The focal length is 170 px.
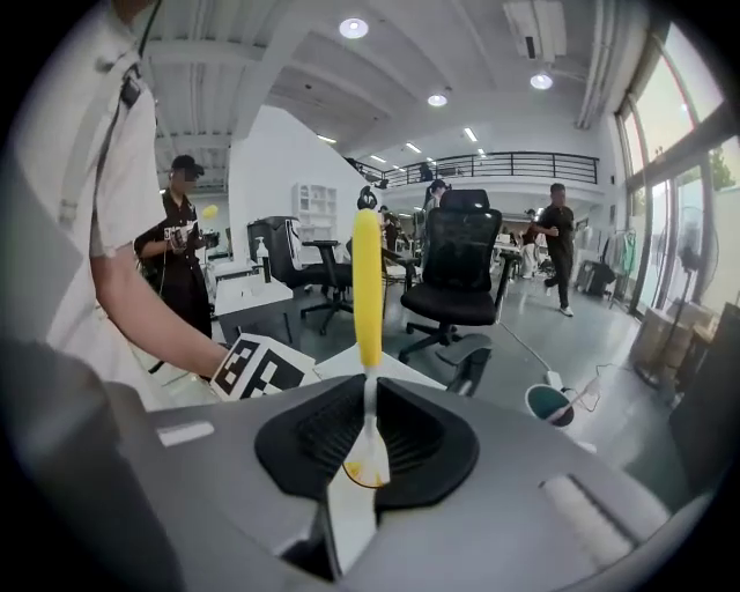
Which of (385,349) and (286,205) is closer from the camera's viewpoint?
(385,349)

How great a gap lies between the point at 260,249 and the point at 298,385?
1.180 metres

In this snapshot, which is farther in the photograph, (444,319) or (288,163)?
(288,163)

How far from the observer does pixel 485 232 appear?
38.65 inches

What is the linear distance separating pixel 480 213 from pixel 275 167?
3.579m

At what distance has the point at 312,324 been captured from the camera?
4.999ft

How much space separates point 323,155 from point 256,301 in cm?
408.5

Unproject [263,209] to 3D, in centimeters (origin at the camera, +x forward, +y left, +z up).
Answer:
(269.5, 200.6, 147.1)

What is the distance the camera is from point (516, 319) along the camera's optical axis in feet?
5.303

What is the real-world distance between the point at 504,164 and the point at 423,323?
208.03 inches

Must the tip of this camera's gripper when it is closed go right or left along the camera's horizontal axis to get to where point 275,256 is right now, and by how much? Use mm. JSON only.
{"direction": "left", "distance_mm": 1304}

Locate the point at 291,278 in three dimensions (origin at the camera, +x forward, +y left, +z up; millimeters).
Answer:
(2389, 1182, 184)

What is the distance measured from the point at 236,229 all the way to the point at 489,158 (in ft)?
20.650

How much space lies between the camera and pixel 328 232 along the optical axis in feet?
8.073

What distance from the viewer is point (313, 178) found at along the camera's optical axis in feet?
10.910

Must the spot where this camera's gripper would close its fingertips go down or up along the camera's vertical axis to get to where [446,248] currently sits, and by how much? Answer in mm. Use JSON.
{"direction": "up", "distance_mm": 346}

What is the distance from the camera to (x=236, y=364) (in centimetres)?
12.0

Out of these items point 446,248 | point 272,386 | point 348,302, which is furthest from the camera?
point 348,302

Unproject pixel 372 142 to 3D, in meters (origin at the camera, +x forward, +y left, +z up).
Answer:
(4.221, 0.021, 4.347)

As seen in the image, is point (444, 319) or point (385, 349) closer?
point (444, 319)

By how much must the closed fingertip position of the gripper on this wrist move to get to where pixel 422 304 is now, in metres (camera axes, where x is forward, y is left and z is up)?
(0.766, -0.258, -0.018)

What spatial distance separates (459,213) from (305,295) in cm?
197.7

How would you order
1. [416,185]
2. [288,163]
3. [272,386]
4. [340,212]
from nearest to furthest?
[272,386] → [288,163] → [340,212] → [416,185]

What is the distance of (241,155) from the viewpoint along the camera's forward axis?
2.072 meters

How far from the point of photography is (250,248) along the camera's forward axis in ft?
7.288

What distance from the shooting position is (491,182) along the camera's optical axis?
12.594 ft

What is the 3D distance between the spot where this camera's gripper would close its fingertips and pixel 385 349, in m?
1.151
